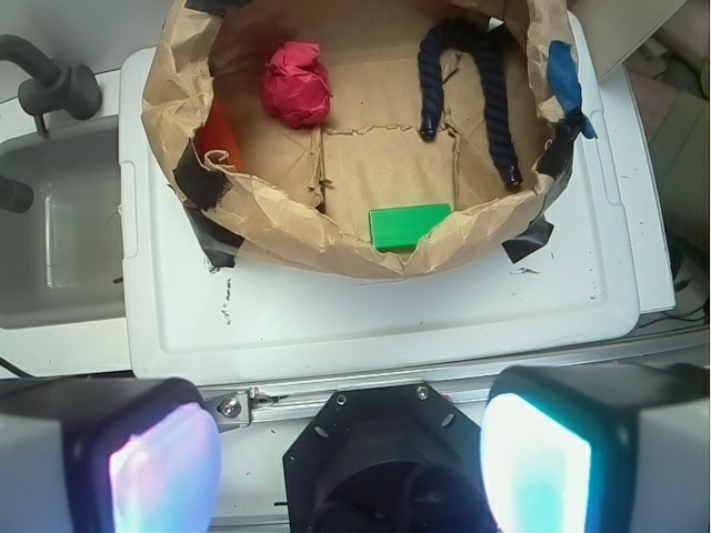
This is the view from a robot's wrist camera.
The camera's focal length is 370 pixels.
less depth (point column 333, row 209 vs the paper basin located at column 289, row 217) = paper basin located at column 289, row 217
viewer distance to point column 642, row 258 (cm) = 28.5
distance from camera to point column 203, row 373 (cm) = 28.1
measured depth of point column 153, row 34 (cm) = 30.3
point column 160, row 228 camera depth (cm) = 29.4
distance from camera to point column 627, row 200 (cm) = 29.1
